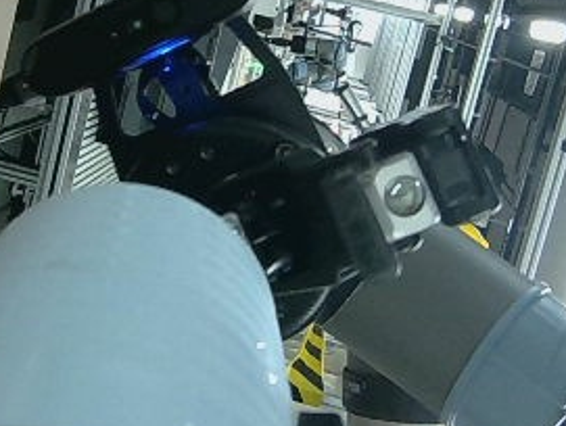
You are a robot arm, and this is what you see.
Ranking the spot at (3, 1) and the spot at (452, 130) by distance from the camera, which comes out farther?
spot at (3, 1)

Could you tell me how far apart the spot at (3, 1) and the spot at (489, 339) really are in cm? Leave out the unit.
95.3

Depth of the spot at (468, 356) minus depth of the spot at (354, 186) in cm? Leave out the unit.
17.3

Depth to the spot at (264, 370), please. [cm] Leave out the unit.
13.7

